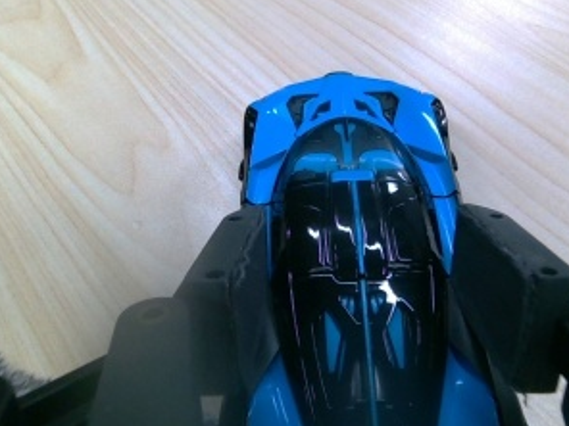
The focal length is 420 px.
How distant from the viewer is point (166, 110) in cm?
18.0

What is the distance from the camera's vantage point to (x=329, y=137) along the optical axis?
0.114 m

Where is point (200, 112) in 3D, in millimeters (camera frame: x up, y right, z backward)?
(42, -34, -177)

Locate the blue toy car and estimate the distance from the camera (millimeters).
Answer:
[354,273], 84 millimeters

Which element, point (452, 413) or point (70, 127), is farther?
point (70, 127)

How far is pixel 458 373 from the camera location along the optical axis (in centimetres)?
7.5

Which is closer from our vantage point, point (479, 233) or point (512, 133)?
point (479, 233)

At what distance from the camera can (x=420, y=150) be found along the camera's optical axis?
0.360 feet

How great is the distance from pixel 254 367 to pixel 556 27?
0.198 metres

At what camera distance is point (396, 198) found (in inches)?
3.63

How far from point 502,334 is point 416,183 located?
41 millimetres

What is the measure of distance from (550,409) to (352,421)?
2.50 inches

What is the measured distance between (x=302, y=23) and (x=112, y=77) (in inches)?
3.56

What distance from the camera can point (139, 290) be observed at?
139 millimetres

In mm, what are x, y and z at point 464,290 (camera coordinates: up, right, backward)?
(-16, 37, -82)

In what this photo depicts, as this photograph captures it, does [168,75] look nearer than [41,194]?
No

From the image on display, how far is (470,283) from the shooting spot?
8.0 centimetres

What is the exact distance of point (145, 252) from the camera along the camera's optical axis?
146mm
